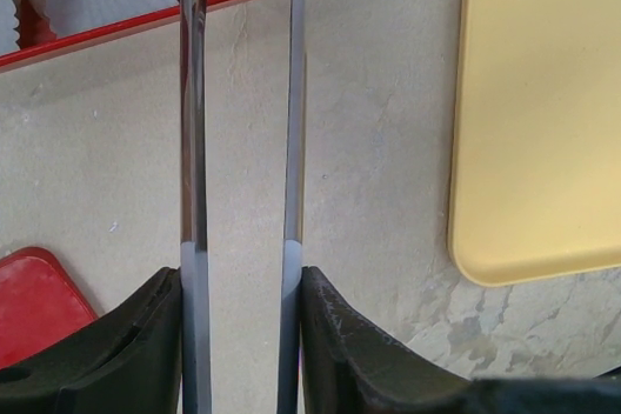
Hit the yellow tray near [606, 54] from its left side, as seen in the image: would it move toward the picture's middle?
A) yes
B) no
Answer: B
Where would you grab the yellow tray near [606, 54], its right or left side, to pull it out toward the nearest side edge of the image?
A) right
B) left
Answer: A
